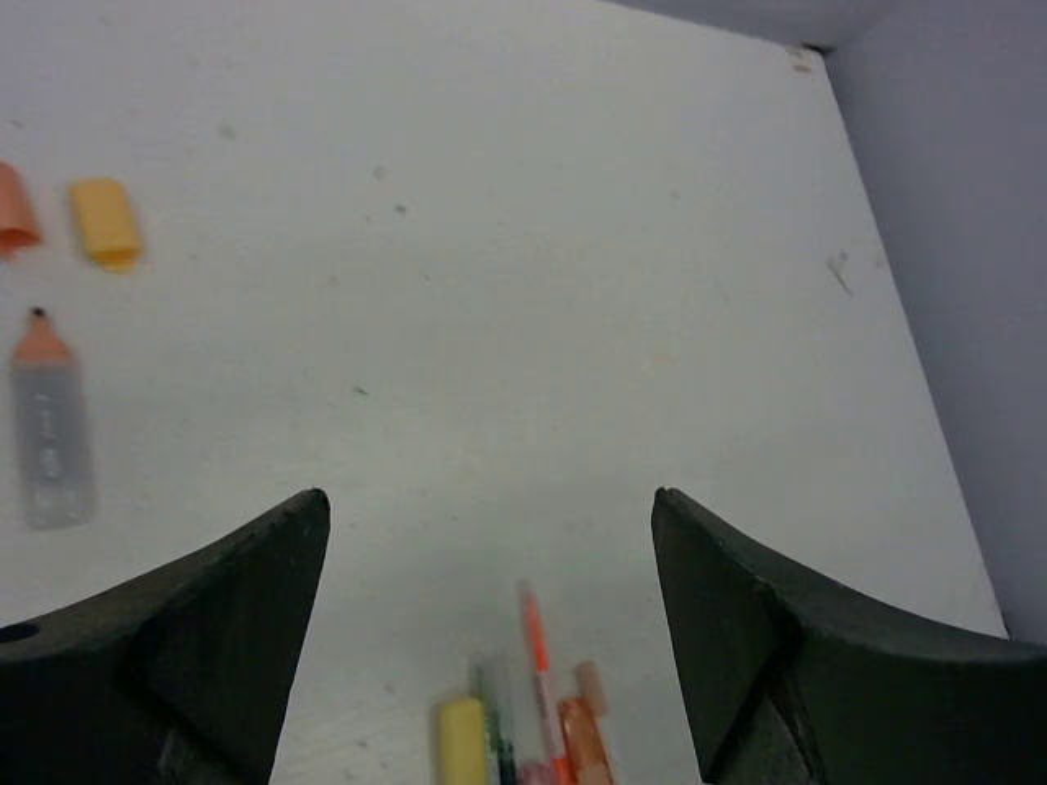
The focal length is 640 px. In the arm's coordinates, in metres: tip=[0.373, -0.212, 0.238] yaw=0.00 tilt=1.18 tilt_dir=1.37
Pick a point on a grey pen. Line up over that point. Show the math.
Grey pen: at (51, 439)
Going straight down, the gripper lands at: (329, 550)
Error right in the image: about -0.132 m
Error up in the image: about 0.047 m
Image right, in the arm's axes = (cos(yaw), sin(yaw)) = (cos(0.00), sin(0.00)) = (1.000, 0.000)
Image up, in the arm's axes = (-sin(yaw), cos(yaw)) = (0.000, 1.000)
Move = error right * image right + error up * image up = -0.132 * (1.000, 0.000) + 0.047 * (0.000, 1.000) = (-0.132, 0.047) m
Target = tip + move = (0.373, -0.212) + (-0.132, 0.047) = (0.241, -0.165) m
Distance to move = sqrt((-0.132)^2 + 0.047^2) = 0.140 m
Lined up before the move (within 0.02 m)? 0.140 >= 0.02, so no
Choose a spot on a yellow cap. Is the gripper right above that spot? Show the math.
Yellow cap: at (108, 221)
Going straight down, the gripper lands at: (329, 550)
Error right in the image: about -0.124 m
Error up in the image: about 0.155 m
Image right, in the arm's axes = (cos(yaw), sin(yaw)) = (cos(0.00), sin(0.00)) = (1.000, 0.000)
Image up, in the arm's axes = (-sin(yaw), cos(yaw)) = (0.000, 1.000)
Move = error right * image right + error up * image up = -0.124 * (1.000, 0.000) + 0.155 * (0.000, 1.000) = (-0.124, 0.155) m
Target = tip + move = (0.373, -0.212) + (-0.124, 0.155) = (0.249, -0.057) m
Distance to move = sqrt((-0.124)^2 + 0.155^2) = 0.198 m
Lined up (within 0.02 m)? 0.198 >= 0.02, so no
